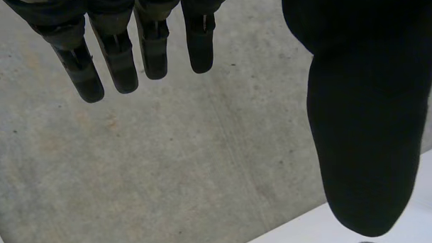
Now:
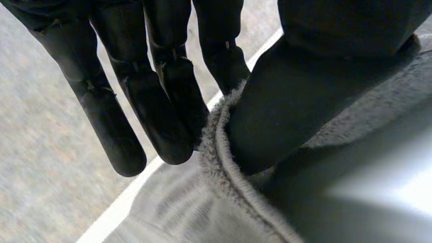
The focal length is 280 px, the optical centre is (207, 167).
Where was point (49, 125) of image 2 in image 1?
[132, 204]
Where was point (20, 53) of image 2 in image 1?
[137, 140]
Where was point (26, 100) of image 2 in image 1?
[124, 178]
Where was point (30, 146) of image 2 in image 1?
[110, 215]
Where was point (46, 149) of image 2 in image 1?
[121, 223]
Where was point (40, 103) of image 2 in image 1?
[133, 184]
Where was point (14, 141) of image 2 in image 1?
[100, 207]
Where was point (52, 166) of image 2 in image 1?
[119, 238]
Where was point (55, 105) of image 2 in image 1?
[144, 190]
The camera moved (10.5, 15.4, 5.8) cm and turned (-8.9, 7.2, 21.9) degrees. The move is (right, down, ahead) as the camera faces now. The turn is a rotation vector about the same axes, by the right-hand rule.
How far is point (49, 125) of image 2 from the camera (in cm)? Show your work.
In image 1: (132, 204)
Lens distortion: small
Corrected for the turn = (132, 204) rotated by (8.9, -7.2, -21.9) degrees = (107, 194)
Disparity in y = 194 - 125 = 69 px
Pixels from centre = 194 - 167 = 27 px
Depth = (focal length * move down - pixels from centre * move ahead) / disparity = (280 * 15.4 - 27 * 5.8) / 69 = (4312 - 156.6) / 69 = 4155.4 / 69 = 60.2 cm
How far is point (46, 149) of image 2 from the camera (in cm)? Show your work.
In image 1: (121, 223)
Lens distortion: small
Corrected for the turn = (121, 223) rotated by (8.9, -7.2, -21.9) degrees = (104, 216)
Disparity in y = 216 - 149 = 67 px
Pixels from centre = 216 - 167 = 49 px
Depth = (focal length * move down - pixels from centre * move ahead) / disparity = (280 * 15.4 - 49 * 5.8) / 67 = (4312 - 284.2) / 67 = 4027.8 / 67 = 60.1 cm
